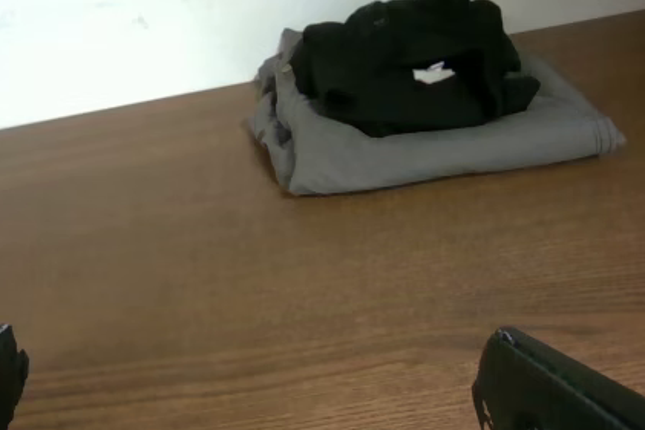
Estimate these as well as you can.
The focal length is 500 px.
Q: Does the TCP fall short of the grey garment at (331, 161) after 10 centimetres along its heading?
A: Yes.
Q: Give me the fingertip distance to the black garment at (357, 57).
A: 0.394 metres.
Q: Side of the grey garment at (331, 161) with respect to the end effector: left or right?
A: Right.
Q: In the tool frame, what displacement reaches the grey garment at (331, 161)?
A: Right 0.062 metres, down 0.083 metres and forward 0.284 metres.
